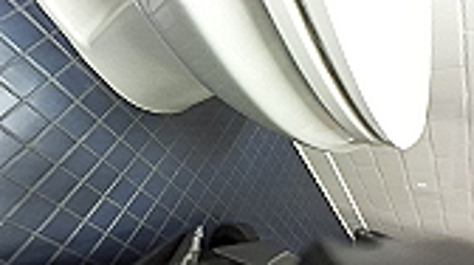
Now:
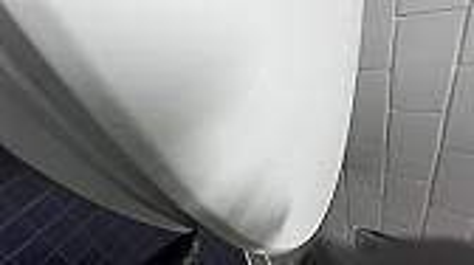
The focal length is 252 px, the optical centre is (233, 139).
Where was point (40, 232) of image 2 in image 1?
[185, 193]
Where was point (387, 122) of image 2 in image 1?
[463, 43]
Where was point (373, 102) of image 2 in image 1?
[445, 28]
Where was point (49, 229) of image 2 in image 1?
[189, 191]
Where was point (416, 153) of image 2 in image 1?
out of view
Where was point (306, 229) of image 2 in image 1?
[412, 135]
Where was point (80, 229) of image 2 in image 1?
[207, 189]
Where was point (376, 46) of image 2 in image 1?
out of view
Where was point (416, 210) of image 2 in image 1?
out of view
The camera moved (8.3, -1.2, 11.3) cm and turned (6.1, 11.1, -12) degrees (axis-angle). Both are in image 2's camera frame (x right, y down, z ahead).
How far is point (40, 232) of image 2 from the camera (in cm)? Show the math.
Match in image 1: (185, 193)
Lens distortion: small
With the camera's turn undone = (185, 193) rotated by (-6.1, -11.1, 12) degrees = (115, 208)
Parallax in x = 115 - 40 = 75 px
Pixels from centre = 115 - 233 = -118 px
Depth = (focal length · move right - pixels from centre · move ahead) / parallax = (252 · 8.3 - (-118) · 11.3) / 75 = (2091.6 - (-1333.4)) / 75 = 3425 / 75 = 45.7 cm
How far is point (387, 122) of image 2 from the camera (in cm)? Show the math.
Match in image 1: (463, 43)
Lens distortion: small
With the camera's turn undone = (463, 43) rotated by (-6.1, -11.1, 12) degrees = (392, 120)
Parallax in x = 392 - 387 = 5 px, too small to triangulate
Depth by eye ≈ 47.0 cm
